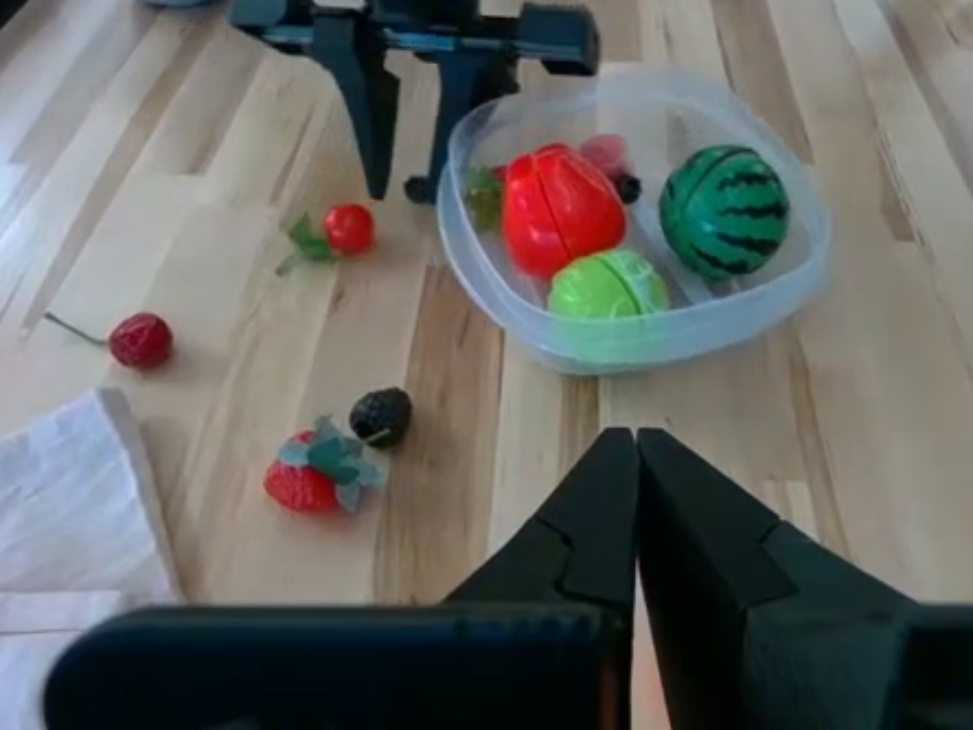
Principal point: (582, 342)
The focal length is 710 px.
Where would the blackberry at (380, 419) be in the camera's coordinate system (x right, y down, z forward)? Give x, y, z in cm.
-8.3, 3.2, 29.3

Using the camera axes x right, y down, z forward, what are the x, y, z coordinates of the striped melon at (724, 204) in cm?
6.2, -6.0, 31.0

